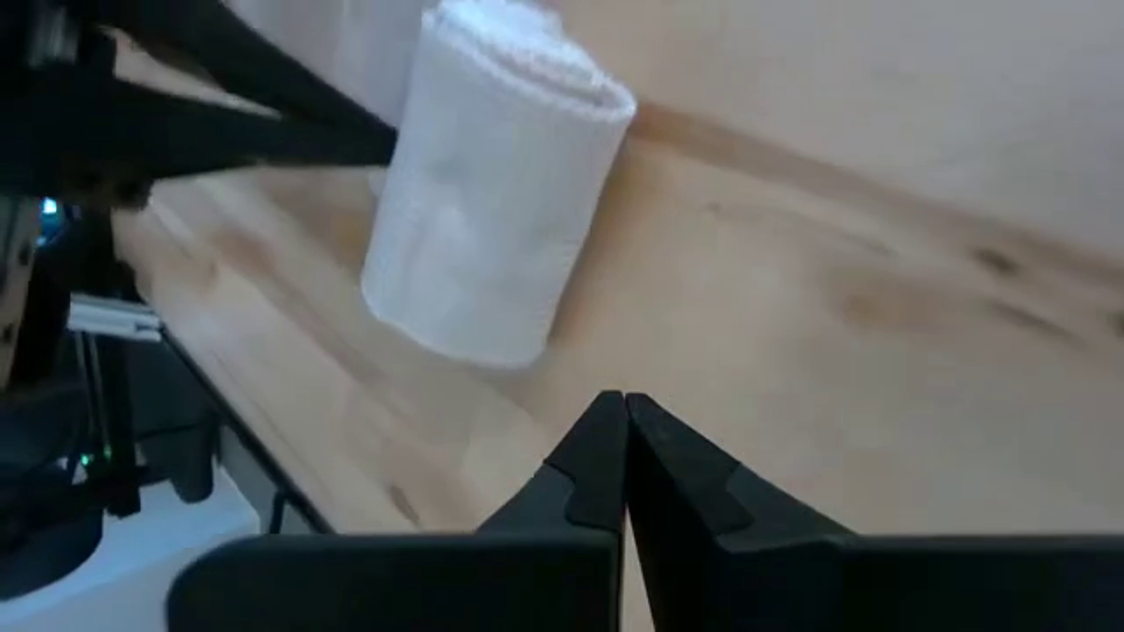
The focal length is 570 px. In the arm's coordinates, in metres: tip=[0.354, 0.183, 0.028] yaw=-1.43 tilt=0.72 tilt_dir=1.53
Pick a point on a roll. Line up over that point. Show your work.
Roll: at (492, 193)
Where the gripper would land: (719, 366)
Offset right in the image ≈ -0.047 m
Offset up in the image ≈ 0.041 m
Image right, in the arm's axes = (cos(yaw), sin(yaw)) = (cos(-1.43), sin(-1.43)) = (0.140, -0.990)
Image up, in the arm's axes = (-sin(yaw), cos(yaw)) = (0.990, 0.140)
Move = offset right · image right + offset up · image up = -0.047 · (0.140, -0.990) + 0.041 · (0.990, 0.140) = (0.034, 0.052) m
New position = tip + move = (0.354, 0.183) + (0.034, 0.052) = (0.388, 0.235) m
Distance to move = √(0.034² + 0.052²) = 0.062 m
Already lined up (within 0.02 m)? 0.062 ≥ 0.02, so no
